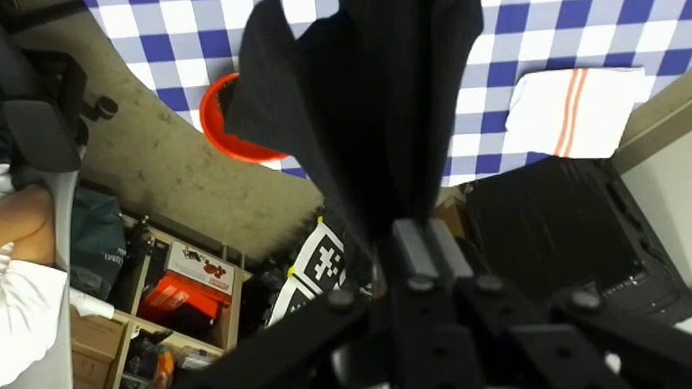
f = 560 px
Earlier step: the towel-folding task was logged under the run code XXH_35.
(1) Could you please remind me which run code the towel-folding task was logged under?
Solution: The towel-folding task was logged under the run code XXH_35.
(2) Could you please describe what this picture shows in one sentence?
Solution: A gripper with a dark item in front of it is seen above a blue and white checkered cloth holding a striped white towel and a round orange container, with shelves of assorted items nearby.
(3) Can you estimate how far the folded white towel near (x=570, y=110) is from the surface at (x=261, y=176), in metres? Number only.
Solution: 1.42
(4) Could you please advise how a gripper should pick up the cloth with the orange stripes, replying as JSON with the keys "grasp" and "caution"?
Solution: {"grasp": "Pinch a folded edge gently and lift straight up", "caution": "Avoid catching the checkered cloth underneath"}
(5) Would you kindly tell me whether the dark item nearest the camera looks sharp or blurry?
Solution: The dark item nearest the camera looks blurry.
